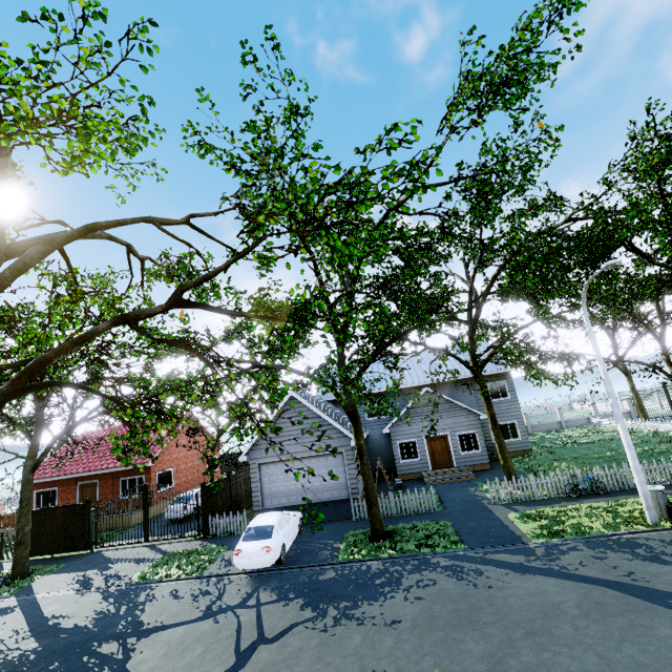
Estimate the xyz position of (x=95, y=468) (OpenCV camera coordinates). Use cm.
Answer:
(-1731, 954, 2414)

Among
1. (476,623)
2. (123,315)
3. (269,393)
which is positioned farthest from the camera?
(476,623)

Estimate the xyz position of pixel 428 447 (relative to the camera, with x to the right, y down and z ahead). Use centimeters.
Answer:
(630, 758, 2277)

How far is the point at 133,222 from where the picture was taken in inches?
347

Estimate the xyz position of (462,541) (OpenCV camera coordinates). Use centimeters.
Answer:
(464, 753, 1232)

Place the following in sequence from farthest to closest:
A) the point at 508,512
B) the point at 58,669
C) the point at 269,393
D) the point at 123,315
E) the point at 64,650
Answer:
the point at 508,512
the point at 64,650
the point at 58,669
the point at 269,393
the point at 123,315

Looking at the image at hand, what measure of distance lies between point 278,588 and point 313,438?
8.51 m

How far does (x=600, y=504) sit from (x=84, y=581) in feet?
70.6

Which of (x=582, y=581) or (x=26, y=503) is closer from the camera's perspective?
(x=582, y=581)

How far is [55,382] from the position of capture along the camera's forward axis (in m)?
6.54

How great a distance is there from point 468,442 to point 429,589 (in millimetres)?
14346

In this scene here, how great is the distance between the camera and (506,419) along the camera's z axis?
25094mm

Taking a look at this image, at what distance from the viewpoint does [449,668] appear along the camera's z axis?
21.8 ft

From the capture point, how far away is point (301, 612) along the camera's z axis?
30.7ft

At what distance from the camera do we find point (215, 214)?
34.8 feet

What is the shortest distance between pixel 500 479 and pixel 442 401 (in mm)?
5813

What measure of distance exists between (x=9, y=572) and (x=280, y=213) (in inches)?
914

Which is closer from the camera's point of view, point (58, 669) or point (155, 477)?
point (58, 669)

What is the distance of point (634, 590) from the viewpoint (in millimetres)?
8117

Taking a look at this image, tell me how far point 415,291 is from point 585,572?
9.75 metres

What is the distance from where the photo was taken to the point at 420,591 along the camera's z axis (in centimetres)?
951

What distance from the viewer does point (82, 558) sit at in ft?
55.8

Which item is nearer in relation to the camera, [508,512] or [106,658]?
[106,658]
